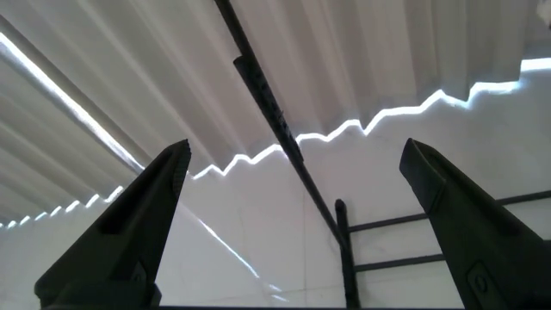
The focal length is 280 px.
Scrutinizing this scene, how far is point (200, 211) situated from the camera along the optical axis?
4.341ft

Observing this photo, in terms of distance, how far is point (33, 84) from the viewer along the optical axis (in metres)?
1.217

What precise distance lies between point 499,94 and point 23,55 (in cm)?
192.2

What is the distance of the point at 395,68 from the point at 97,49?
1.238 metres

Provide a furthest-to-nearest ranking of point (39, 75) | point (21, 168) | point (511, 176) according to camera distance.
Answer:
point (21, 168) > point (39, 75) > point (511, 176)

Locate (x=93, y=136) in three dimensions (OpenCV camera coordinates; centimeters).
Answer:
(-91.5, -10.5, 142.2)

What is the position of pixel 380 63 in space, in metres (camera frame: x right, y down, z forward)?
(0.462, -0.401, 1.190)

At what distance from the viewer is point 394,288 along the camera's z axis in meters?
0.796

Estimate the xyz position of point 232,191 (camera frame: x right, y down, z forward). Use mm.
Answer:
(-185, 164, 1320)

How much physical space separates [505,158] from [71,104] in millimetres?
1772

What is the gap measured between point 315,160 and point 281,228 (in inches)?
13.77

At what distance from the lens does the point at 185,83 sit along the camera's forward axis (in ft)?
4.088

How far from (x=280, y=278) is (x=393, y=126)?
78.3cm

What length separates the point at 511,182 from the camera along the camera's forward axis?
86.4 cm

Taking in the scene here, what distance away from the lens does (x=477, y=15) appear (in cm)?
103.1

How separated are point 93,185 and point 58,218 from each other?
1.174ft

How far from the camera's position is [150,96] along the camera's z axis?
127.9 centimetres

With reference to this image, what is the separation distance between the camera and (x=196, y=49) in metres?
1.142

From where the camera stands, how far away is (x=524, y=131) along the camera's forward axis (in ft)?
3.134

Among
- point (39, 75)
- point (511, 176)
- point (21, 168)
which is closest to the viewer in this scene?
point (511, 176)

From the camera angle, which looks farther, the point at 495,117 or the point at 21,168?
the point at 21,168

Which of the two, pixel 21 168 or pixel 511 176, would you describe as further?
pixel 21 168
